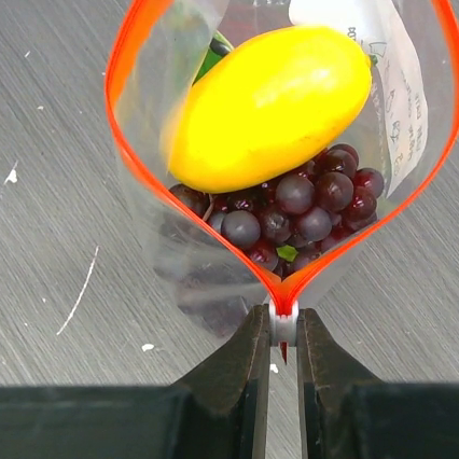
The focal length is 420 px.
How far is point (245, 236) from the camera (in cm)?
21.3
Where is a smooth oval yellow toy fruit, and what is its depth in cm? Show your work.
Position in the image: (289, 91)
Edge pixels: (176, 178), (353, 40)
Size in pixels = √((353 - 176)² + (178 - 40)²) = 224 px
Real size ≈ 9.9 cm
Depth = focal length × real size / size in pixels = 420 × 9.9 / 224 = 18.6 cm
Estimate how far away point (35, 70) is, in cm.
38.6
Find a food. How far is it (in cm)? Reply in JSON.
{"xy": [284, 221], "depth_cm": 22.2}
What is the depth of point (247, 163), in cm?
19.1
